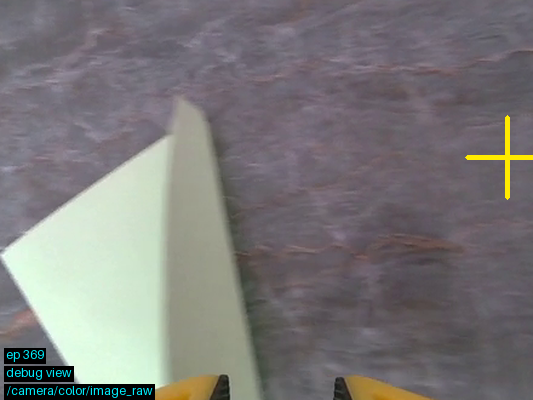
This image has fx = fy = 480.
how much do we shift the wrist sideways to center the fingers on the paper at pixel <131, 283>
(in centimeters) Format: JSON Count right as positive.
{"right_cm": -5.3}

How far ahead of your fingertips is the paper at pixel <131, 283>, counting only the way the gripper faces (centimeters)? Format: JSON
{"value_cm": 7.2}

